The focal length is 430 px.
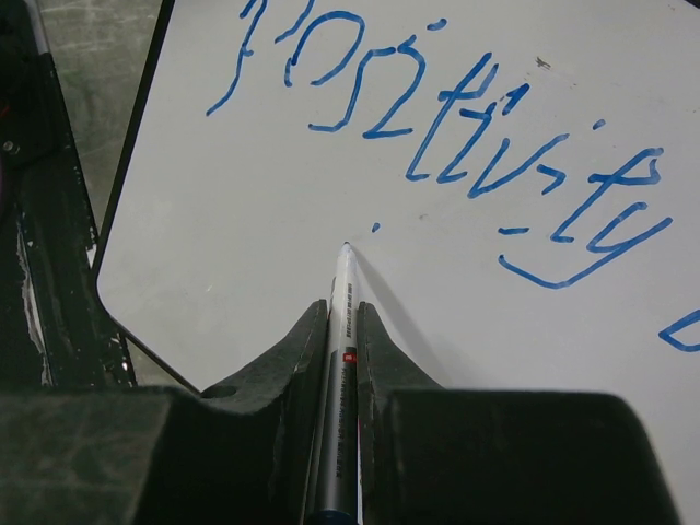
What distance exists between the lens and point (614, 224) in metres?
0.156

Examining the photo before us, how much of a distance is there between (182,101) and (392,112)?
0.345 feet

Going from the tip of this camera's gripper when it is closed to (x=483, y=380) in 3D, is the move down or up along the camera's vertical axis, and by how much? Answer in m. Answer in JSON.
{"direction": "down", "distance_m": 0.036}

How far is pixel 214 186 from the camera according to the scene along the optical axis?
21.5 cm

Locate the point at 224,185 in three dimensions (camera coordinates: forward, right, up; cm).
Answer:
(21.2, -6.6, 3.7)

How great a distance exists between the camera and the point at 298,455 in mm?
81

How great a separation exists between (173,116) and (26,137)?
0.286 meters

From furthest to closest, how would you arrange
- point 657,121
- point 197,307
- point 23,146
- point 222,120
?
point 23,146 > point 197,307 > point 222,120 > point 657,121

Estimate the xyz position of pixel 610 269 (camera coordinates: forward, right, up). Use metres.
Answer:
(0.161, 0.095, -0.003)

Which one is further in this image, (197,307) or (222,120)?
(197,307)

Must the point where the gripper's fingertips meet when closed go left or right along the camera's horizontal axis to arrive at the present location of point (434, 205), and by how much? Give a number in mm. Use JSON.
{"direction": "right", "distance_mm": 37}

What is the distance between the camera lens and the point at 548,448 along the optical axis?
0.032m

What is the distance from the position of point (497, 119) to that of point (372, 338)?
0.097 m

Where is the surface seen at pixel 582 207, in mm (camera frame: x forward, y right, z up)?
(158, 82, 20)

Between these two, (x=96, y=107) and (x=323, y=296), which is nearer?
(x=323, y=296)

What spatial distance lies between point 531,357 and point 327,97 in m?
0.139

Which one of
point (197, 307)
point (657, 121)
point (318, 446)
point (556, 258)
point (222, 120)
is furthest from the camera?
point (197, 307)

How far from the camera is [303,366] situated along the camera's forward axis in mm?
94

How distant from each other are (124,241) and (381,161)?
16.7 centimetres

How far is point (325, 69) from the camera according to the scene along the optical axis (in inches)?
6.90

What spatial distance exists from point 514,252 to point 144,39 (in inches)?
16.45

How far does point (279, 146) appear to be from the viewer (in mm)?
194

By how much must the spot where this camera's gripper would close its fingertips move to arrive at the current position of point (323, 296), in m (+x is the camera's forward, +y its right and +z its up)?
(0.063, -0.012, 0.001)

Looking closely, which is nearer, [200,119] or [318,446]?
[318,446]

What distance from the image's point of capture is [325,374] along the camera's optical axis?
0.116 meters

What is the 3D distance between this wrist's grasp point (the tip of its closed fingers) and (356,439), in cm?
5.9

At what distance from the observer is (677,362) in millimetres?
163
